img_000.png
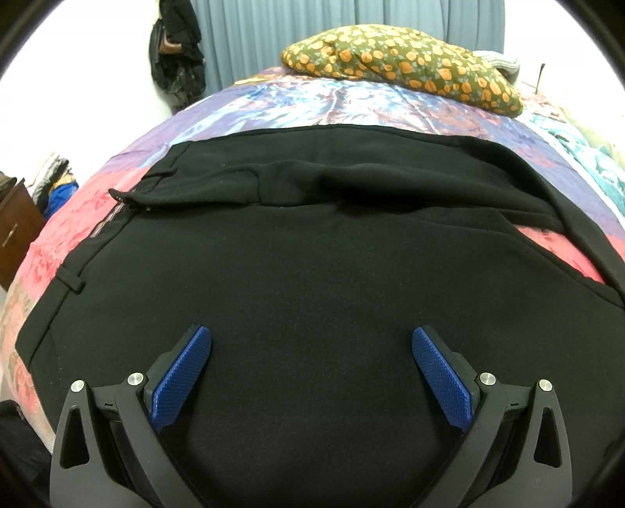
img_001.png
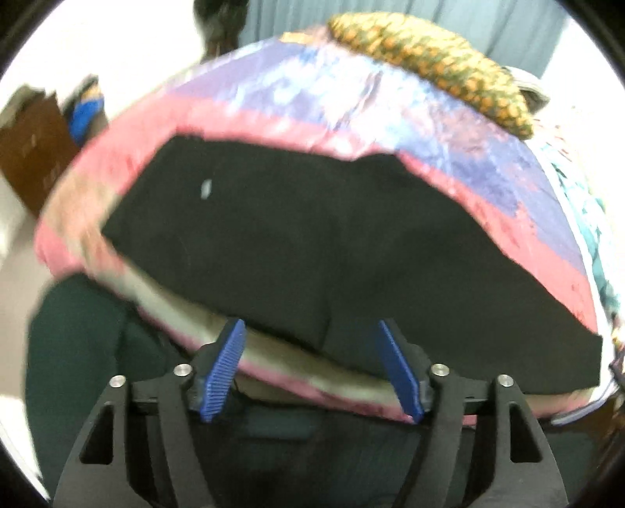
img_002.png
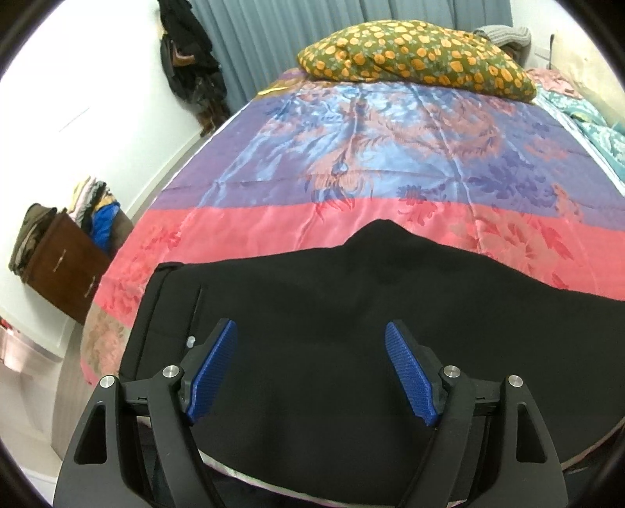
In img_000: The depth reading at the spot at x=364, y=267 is 0.127 m.
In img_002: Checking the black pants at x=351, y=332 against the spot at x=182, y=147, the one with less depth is the black pants at x=351, y=332.
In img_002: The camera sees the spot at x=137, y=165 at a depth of 1.524 m.
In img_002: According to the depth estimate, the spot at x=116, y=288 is 0.341 m from the camera.
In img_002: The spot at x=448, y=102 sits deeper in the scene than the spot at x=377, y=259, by 0.299 m.
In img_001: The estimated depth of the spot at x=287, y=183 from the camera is 0.251 m.
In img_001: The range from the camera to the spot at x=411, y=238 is 0.242 m.
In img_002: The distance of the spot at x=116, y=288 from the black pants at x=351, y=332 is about 0.420 m.
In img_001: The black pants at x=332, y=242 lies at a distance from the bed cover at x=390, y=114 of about 0.401 m.
